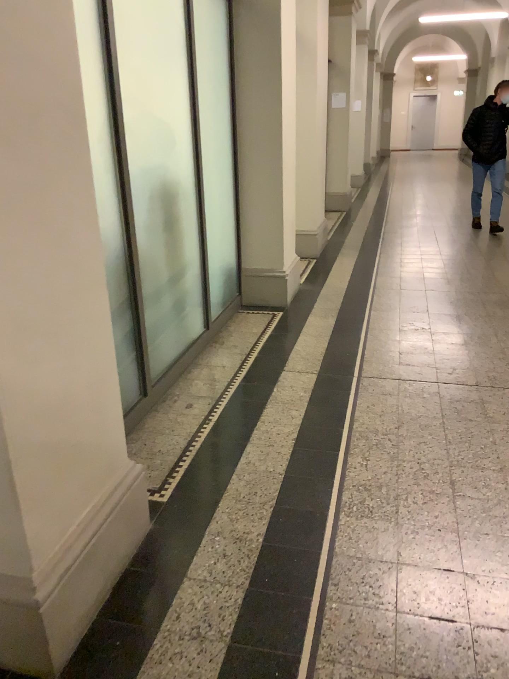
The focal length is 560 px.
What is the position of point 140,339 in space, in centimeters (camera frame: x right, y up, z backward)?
(-54, -4, -268)

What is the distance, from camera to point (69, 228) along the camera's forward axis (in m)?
1.46

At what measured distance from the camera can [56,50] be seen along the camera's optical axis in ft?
4.42

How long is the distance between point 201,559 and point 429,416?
53.8 inches

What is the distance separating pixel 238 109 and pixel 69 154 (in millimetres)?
2867

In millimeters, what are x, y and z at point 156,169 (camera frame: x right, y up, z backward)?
(-476, 796, -2770)

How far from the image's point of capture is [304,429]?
2.62 meters

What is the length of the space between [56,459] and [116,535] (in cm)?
43

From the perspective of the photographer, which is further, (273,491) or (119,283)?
(119,283)

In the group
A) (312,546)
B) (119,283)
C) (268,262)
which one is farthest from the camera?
(268,262)

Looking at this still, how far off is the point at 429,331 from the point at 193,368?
5.33ft

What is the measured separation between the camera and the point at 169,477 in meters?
2.26

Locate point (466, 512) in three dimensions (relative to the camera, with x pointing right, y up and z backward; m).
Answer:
(0.76, -0.64, -2.02)

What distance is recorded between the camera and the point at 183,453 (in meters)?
2.43

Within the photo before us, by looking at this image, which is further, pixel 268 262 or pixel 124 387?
pixel 268 262

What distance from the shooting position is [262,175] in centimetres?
414

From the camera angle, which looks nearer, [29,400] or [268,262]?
[29,400]

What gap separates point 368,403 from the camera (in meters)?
2.86

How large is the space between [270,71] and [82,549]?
3401 mm

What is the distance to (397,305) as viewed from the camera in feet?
14.4

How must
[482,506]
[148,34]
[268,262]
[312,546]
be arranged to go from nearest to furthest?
[312,546], [482,506], [148,34], [268,262]

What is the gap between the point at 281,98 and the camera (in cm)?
397

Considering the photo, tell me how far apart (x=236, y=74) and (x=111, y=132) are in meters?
2.10
